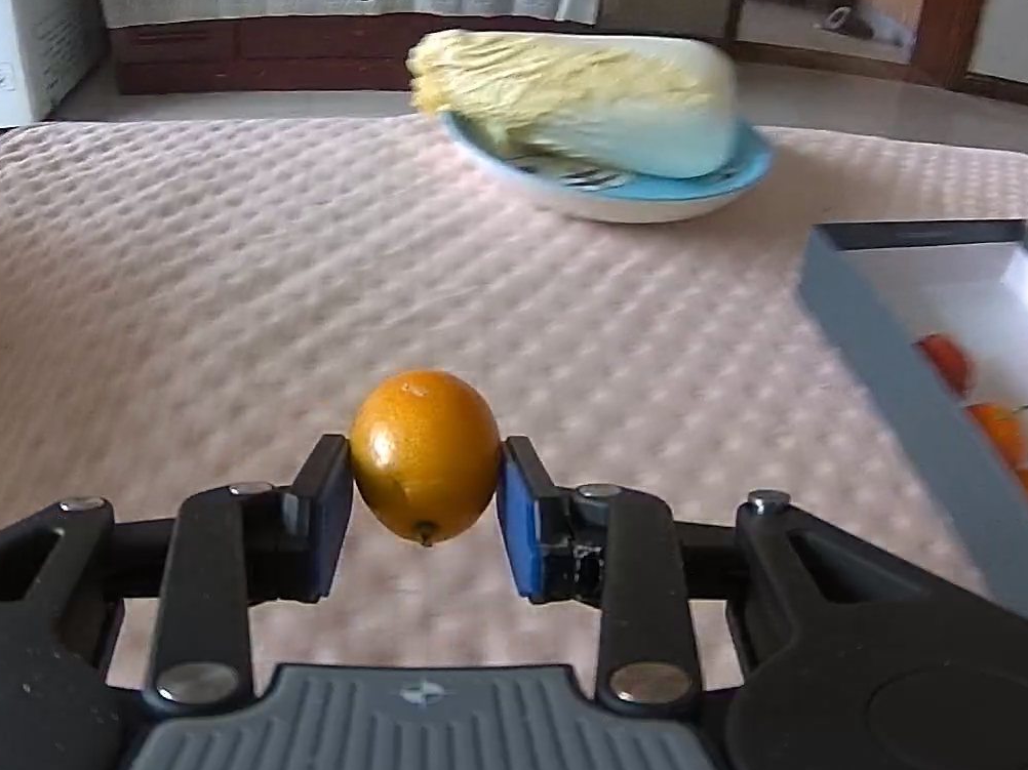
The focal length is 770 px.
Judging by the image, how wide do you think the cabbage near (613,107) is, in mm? 68 mm
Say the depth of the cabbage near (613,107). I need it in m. 0.420 m
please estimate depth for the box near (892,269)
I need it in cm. 35.6 cm
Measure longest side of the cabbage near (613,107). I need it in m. 0.195 m
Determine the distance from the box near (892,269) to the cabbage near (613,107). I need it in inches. 7.2 in
